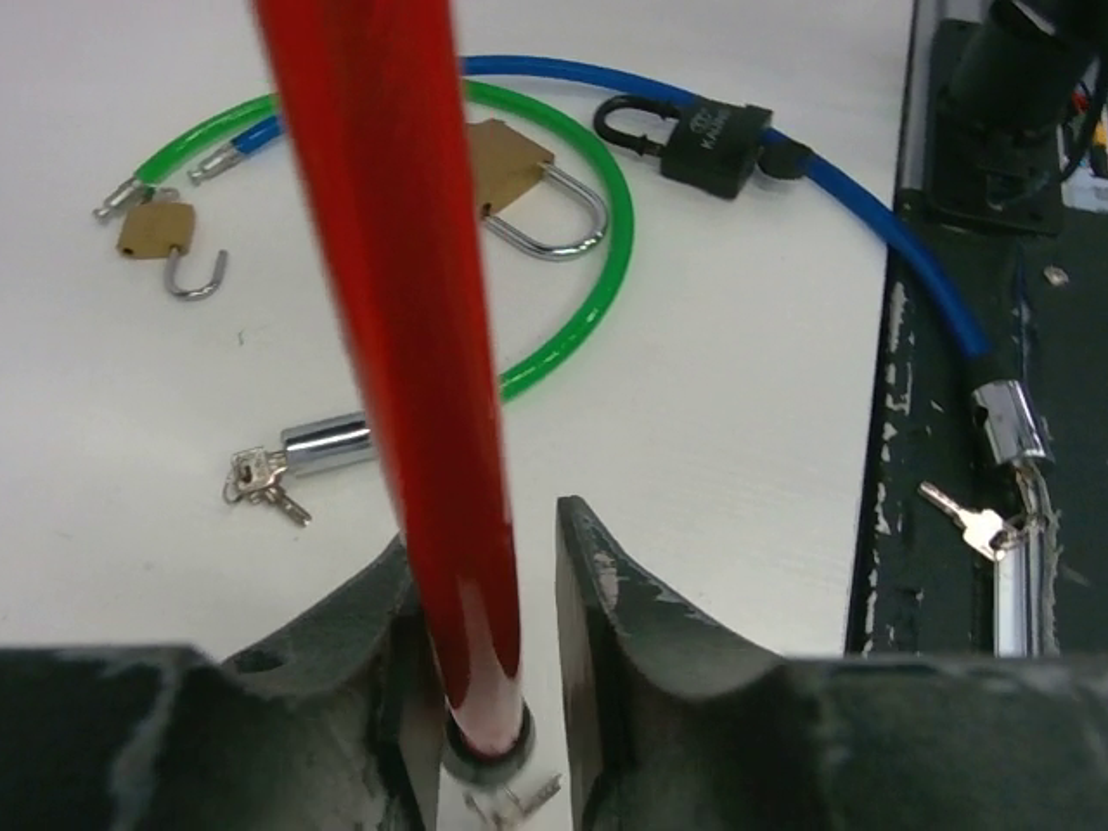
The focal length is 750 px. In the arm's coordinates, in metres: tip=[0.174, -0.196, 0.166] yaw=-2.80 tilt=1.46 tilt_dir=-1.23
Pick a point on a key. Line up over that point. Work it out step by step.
Key: at (985, 528)
Spot straight below the gripper: (532, 697)
Offset right in the picture ≈ 0.192 m
Offset up in the picture ≈ 0.063 m
Picture right, in the arm's axes = (cos(yaw), sin(yaw)) = (cos(-2.80), sin(-2.80)) = (-0.942, -0.335)
Picture up, in the arm's axes = (-sin(yaw), cos(yaw)) = (0.335, -0.942)
Move = offset right × picture right + offset up × picture up = 0.192 × (-0.942, -0.335) + 0.063 × (0.335, -0.942) = (-0.160, -0.124) m
Target = tip + move = (0.174, -0.196) + (-0.160, -0.124) = (0.014, -0.320) m
Distance to move = √((-0.160)² + (-0.124)²) = 0.202 m
Lined up before the move (within 0.02 m)? 0.202 ≥ 0.02, so no
